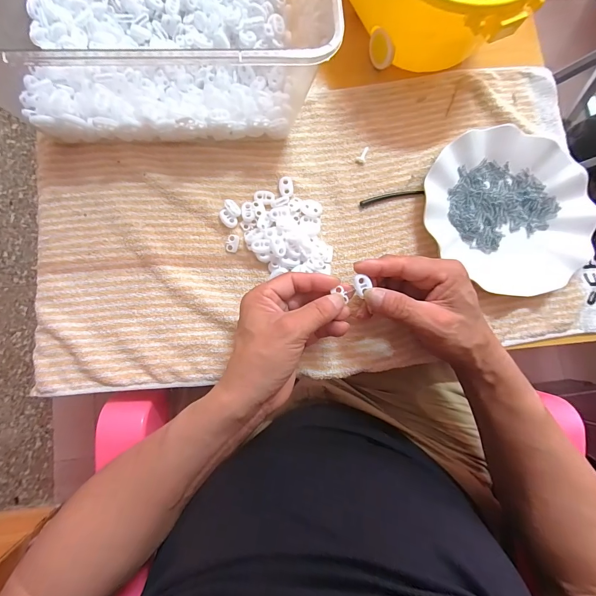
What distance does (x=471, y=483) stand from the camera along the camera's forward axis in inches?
15.46

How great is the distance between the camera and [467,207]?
37.5 cm

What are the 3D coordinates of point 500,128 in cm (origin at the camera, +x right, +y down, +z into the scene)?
(22.1, -18.8, 37.4)

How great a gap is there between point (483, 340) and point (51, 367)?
0.395 metres

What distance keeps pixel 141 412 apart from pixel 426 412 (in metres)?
0.328

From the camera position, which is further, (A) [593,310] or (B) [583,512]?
(A) [593,310]

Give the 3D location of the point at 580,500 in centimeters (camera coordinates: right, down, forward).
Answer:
(22.6, 16.4, 29.8)

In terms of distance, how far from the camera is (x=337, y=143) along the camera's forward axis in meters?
0.370

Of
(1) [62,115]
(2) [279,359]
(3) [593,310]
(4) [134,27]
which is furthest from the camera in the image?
(3) [593,310]

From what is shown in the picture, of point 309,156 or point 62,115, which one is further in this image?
point 309,156

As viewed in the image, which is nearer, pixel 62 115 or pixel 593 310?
pixel 62 115

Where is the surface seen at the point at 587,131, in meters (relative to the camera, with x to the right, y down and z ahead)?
(0.712, -0.417, 0.860)

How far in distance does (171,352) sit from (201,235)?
0.411ft

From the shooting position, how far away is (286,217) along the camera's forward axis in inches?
13.40

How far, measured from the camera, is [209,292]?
0.329 meters

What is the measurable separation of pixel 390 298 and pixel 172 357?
0.712ft

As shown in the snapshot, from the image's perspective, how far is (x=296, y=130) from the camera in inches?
14.30

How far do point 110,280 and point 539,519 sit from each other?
0.455 meters

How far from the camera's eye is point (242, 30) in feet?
1.074

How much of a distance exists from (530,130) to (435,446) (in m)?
0.385

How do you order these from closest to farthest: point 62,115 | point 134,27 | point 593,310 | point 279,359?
1. point 279,359
2. point 62,115
3. point 134,27
4. point 593,310

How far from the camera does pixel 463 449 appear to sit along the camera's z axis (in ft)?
1.325

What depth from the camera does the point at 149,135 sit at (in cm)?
31.2
